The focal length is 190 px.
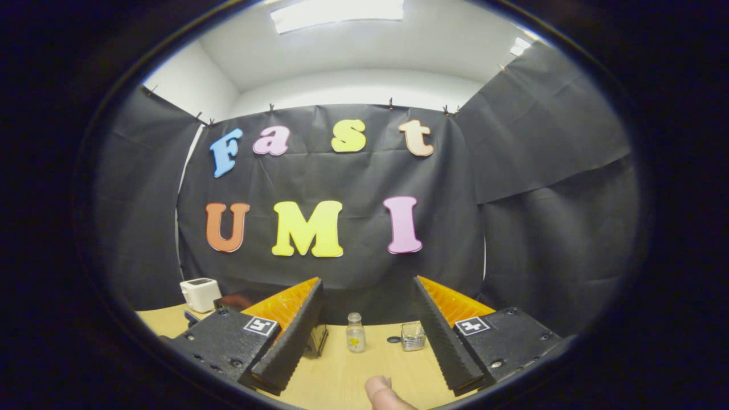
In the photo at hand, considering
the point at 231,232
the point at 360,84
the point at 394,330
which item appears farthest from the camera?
the point at 360,84

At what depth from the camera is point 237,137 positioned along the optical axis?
36.39 inches

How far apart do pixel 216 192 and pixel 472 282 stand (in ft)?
5.44

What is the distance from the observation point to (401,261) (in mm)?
892

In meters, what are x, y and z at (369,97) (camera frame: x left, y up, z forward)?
(-0.038, 0.930, 1.120)

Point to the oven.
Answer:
(316, 340)

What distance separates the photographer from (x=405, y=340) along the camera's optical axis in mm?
456

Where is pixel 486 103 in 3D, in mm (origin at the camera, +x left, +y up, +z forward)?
(-693, 677, 695)

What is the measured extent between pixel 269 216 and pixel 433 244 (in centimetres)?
89.2

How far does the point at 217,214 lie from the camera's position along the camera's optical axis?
32.36 inches

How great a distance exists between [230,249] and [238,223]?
173 millimetres

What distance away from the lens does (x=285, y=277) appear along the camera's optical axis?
32.23 inches

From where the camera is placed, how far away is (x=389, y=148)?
3.362 ft

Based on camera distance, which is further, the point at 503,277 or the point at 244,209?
the point at 244,209

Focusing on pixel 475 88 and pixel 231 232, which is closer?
pixel 231 232

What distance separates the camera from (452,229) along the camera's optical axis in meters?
0.93

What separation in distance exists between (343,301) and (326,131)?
1092 mm

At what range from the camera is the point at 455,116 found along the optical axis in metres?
1.03
